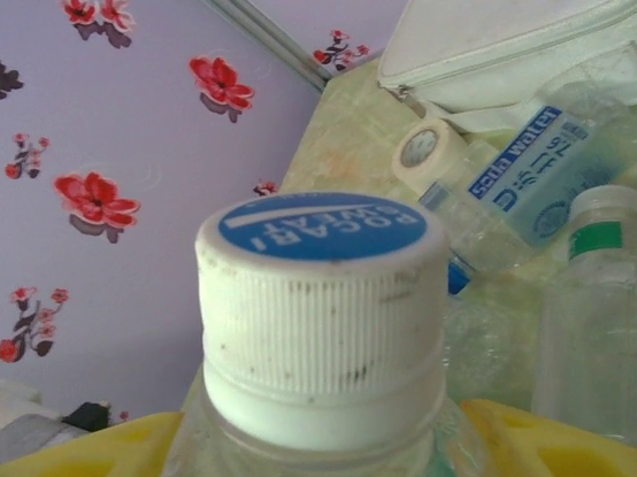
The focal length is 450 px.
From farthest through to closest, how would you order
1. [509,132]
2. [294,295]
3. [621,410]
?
[509,132] > [621,410] > [294,295]

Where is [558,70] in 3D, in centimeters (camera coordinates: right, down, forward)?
(16.2, -11.4, 30.7)

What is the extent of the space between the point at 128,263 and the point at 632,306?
2.046 feet

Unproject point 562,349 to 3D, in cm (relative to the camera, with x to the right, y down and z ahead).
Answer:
(12.2, 5.6, 22.2)

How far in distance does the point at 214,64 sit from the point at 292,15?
148mm

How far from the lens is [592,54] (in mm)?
287

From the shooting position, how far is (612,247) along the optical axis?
24.4cm

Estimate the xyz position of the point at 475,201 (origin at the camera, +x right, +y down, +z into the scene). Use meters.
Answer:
(0.110, -0.026, 0.316)

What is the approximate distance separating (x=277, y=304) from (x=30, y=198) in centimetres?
65.6

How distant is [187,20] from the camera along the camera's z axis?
2.320 feet

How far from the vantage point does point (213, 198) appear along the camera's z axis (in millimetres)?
733

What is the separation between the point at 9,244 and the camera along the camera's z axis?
1.899 feet

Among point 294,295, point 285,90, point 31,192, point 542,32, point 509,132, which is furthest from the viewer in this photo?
point 285,90

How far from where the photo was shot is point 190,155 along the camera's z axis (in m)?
0.71

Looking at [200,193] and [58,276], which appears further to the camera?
[200,193]

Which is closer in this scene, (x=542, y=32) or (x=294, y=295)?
(x=294, y=295)

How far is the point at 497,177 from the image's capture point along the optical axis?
309 mm

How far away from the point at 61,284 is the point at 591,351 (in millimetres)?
632

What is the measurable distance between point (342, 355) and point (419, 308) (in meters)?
0.01

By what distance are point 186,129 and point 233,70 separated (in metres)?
0.13

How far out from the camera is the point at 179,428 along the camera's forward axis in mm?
81

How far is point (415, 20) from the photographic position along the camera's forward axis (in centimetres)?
42.2

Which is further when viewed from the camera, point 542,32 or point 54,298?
point 54,298
